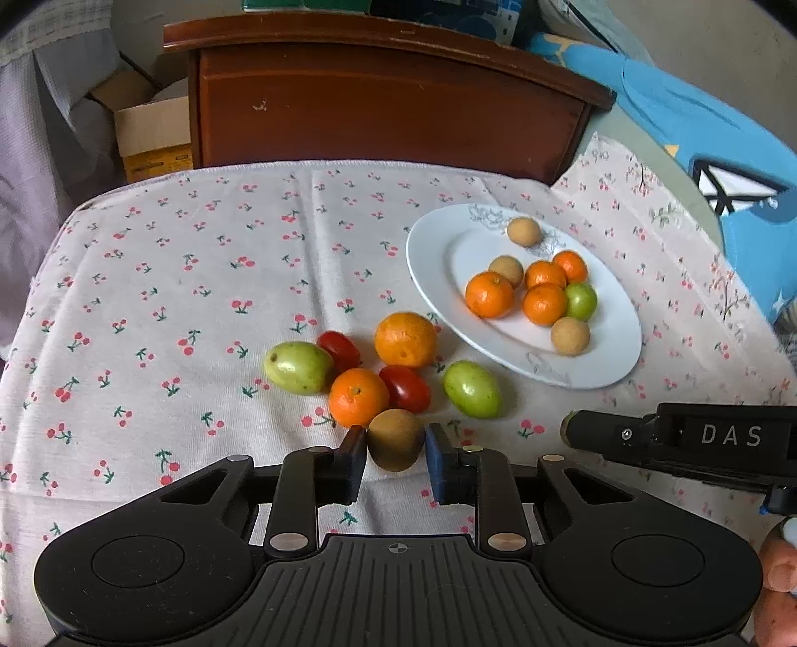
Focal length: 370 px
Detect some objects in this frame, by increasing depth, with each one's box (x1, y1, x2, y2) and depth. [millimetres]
- green oval fruit: [263, 341, 334, 395]; 176 mm
- green oval fruit: [443, 360, 502, 419]; 187 mm
- red cherry tomato: [379, 366, 431, 414]; 188 mm
- red cherry tomato: [316, 331, 361, 373]; 198 mm
- green oval fruit: [565, 283, 598, 322]; 243 mm
- brown wooden headboard: [164, 11, 614, 184]; 275 mm
- white plate: [406, 205, 642, 389]; 287 mm
- cardboard box: [90, 70, 193, 183]; 349 mm

